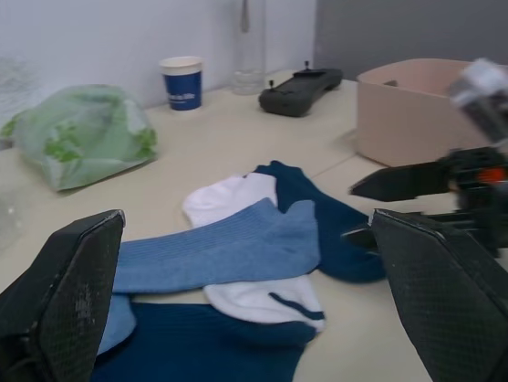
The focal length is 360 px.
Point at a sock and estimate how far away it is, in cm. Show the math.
Location: (189, 355)
Endpoints: (103, 354), (300, 354)
Apparent span = 300 - 103 = 197 px
Physical span ≈ 12.7 cm
Depth = focal length * physical span / apparent span = 360 * 12.7 / 197 = 23.2 cm
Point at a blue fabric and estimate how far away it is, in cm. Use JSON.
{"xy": [262, 243], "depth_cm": 31.7}
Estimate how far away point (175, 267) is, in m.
0.30
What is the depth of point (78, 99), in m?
0.48
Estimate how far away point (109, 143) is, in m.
0.46
